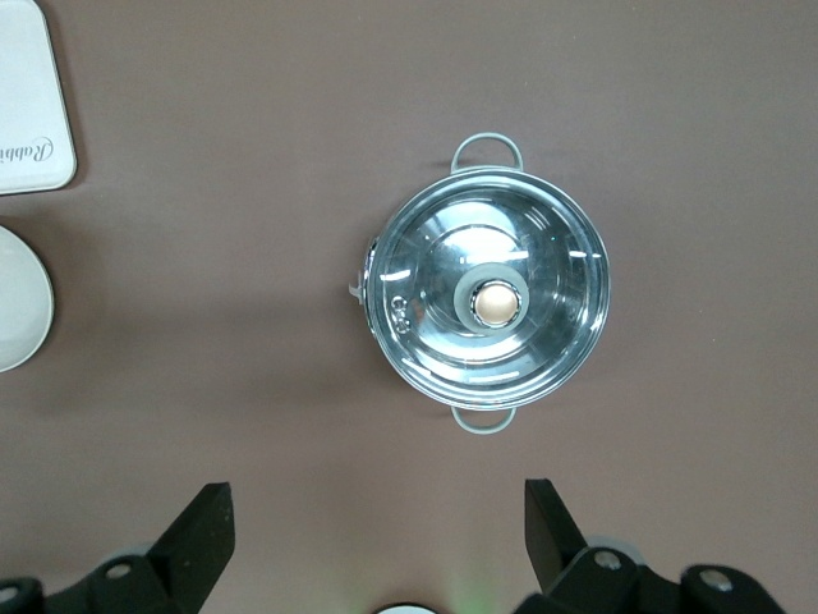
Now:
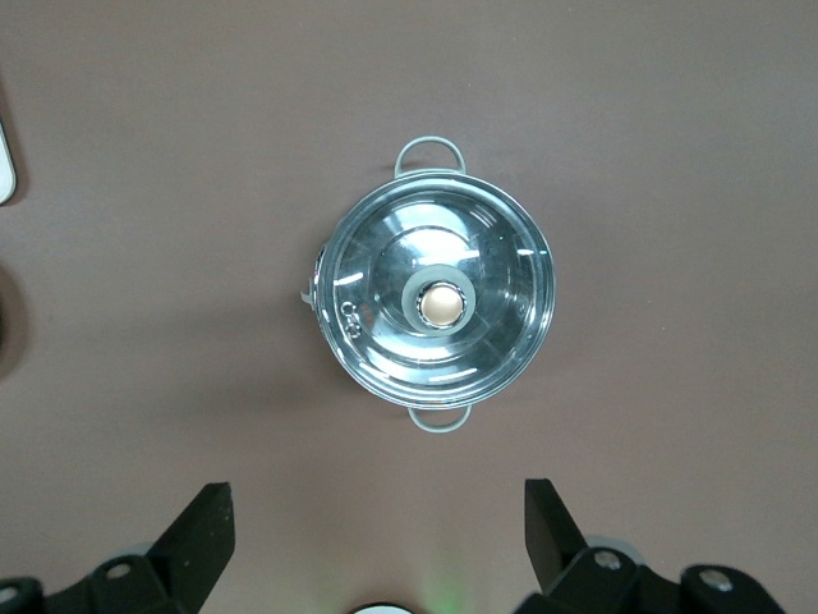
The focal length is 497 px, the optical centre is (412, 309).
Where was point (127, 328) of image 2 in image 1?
[173, 314]
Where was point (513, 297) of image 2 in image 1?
[562, 299]
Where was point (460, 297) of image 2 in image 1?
[515, 296]
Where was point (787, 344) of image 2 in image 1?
out of view
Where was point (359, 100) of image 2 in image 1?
[414, 95]
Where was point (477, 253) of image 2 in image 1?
[526, 254]
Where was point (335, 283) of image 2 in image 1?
[383, 278]
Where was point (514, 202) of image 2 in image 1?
[572, 203]
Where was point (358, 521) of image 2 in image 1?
[390, 519]
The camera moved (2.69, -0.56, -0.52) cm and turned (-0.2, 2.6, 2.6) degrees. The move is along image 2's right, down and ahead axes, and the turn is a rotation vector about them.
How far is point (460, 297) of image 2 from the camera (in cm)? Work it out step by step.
In image 1: (515, 296)
Lens distortion: small
Corrected for the turn = (515, 296) rotated by (0.2, -2.6, -2.6) degrees = (491, 290)
Parallax in x = 491 − 460 = 31 px
Pixels from centre = 491 − 412 = 79 px
Depth = (focal length × move right − pixels from centre × move ahead) ÷ parallax = (497 × 2.69 − 79 × (-0.52)) ÷ 31 = (1336.93 − (-41.08)) ÷ 31 = 1378.01 ÷ 31 = 44.5 cm
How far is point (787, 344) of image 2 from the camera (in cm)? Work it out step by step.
In image 1: out of view, so can't triangulate
Depth ≈ 66.1 cm
